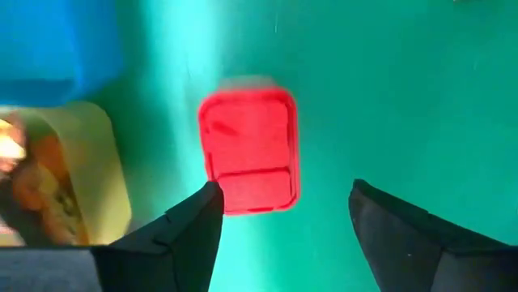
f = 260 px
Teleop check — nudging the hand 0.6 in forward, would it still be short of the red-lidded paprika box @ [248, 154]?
yes

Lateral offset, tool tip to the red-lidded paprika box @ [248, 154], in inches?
0.7 left

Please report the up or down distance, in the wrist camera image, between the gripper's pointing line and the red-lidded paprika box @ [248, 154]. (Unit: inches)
0.3 up

